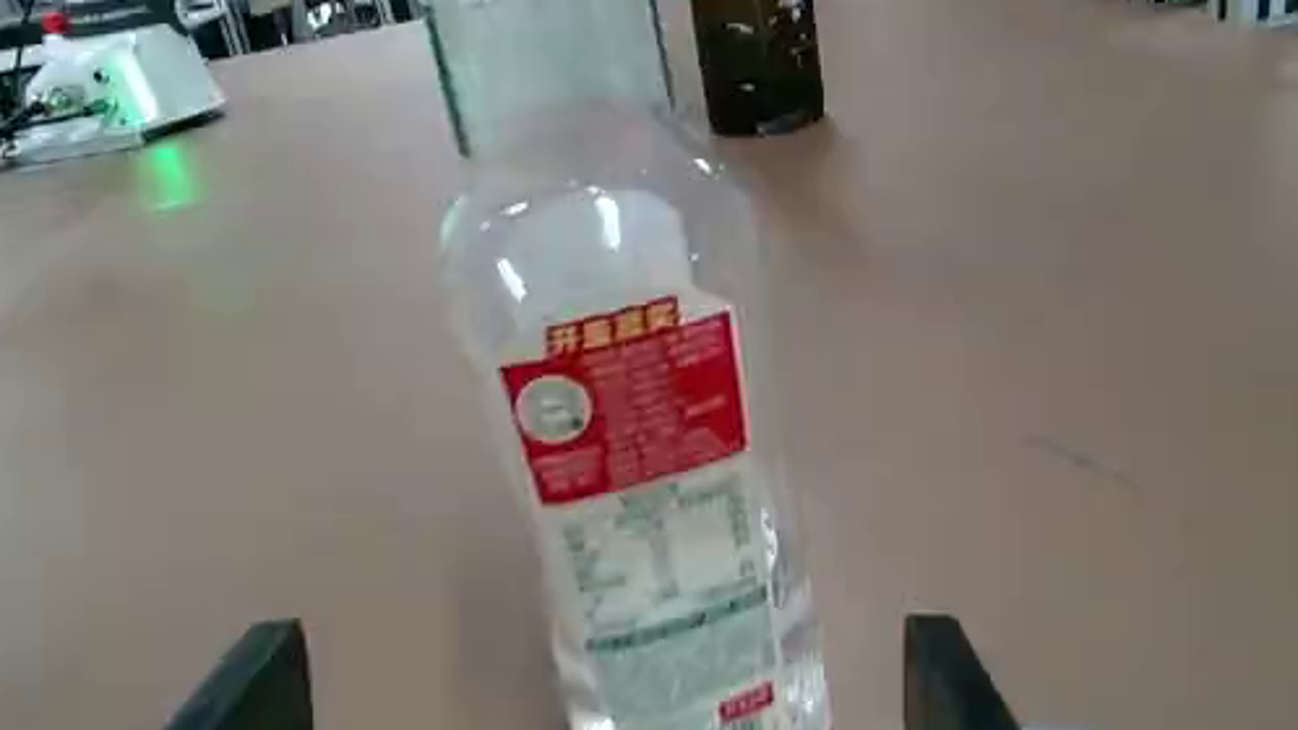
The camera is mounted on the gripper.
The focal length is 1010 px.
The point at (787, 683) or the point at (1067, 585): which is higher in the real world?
The point at (787, 683).
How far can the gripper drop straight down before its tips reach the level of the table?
8.3 cm.
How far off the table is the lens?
18.9 cm.
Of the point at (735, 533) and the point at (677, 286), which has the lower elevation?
The point at (735, 533).
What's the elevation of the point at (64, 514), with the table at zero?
0.0 cm.
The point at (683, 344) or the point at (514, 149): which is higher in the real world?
The point at (514, 149).
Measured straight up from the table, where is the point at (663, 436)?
9.3 cm.
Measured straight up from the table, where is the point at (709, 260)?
12.2 cm.
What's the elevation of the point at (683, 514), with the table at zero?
7.5 cm.
